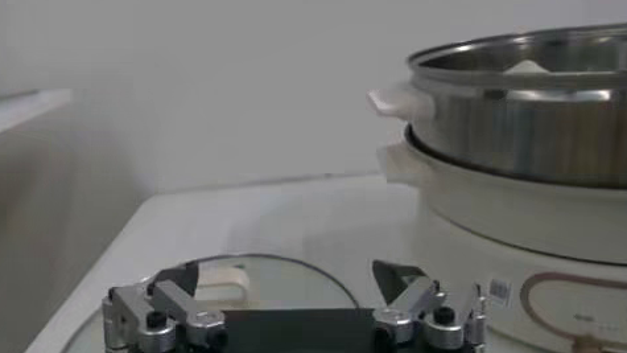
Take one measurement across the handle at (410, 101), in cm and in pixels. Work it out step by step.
Real span: about 4.8 cm
Endpoints: (373, 104), (432, 100)
Apparent span = sqrt((432 - 373)^2 + (104 - 100)^2) = 59 px
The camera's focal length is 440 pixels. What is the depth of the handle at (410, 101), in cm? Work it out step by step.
Distance = focal length * real span / apparent span = 440 * 4.8 / 59 = 35.8 cm
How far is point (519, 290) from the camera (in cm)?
32.2
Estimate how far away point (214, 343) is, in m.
0.158
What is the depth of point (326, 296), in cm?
43.4
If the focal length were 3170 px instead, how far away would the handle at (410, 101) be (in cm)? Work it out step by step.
Distance = focal length * real span / apparent span = 3170 * 4.8 / 59 = 257.9 cm
